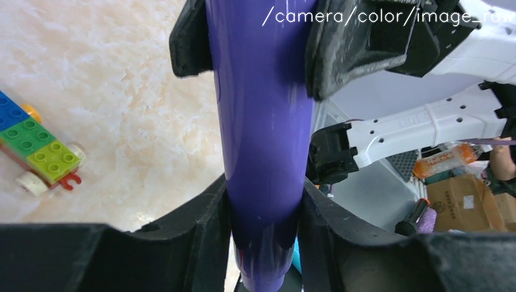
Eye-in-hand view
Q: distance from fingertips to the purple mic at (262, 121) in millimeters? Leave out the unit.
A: 75
